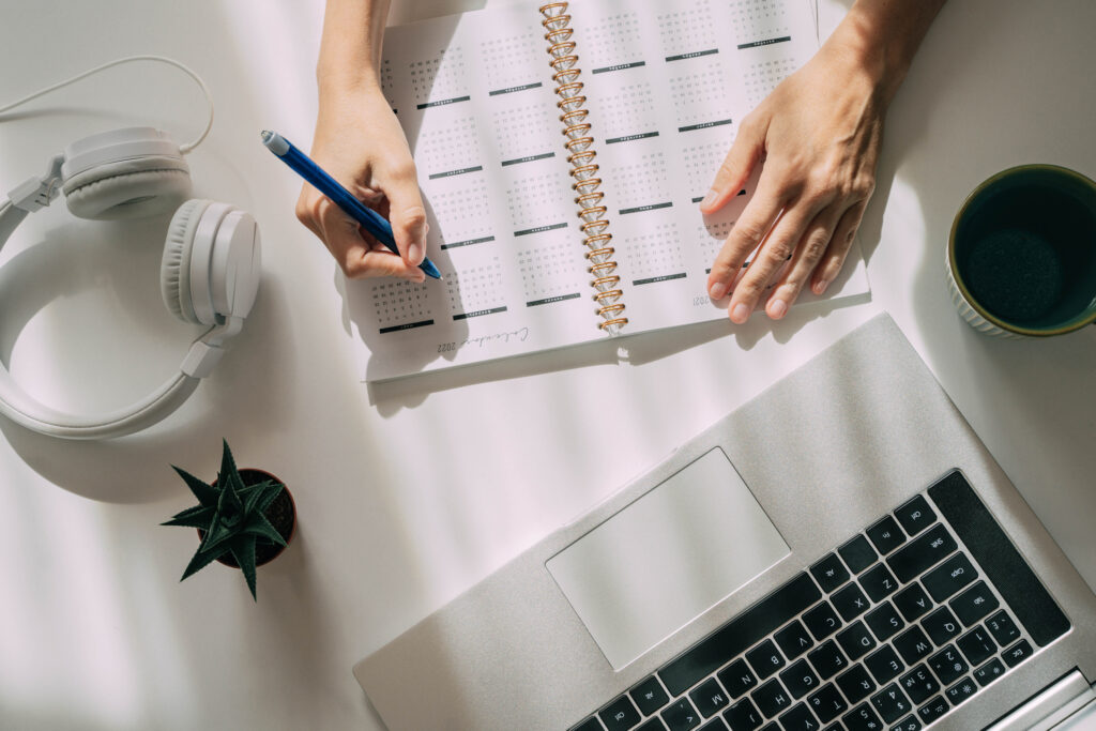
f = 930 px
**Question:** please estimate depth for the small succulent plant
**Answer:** Roughly 475 millimetres from the viewpoint.

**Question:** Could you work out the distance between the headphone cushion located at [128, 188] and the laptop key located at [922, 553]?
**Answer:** Just about 457 millimetres.

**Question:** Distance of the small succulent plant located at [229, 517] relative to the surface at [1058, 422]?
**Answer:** It's about 437 millimetres.

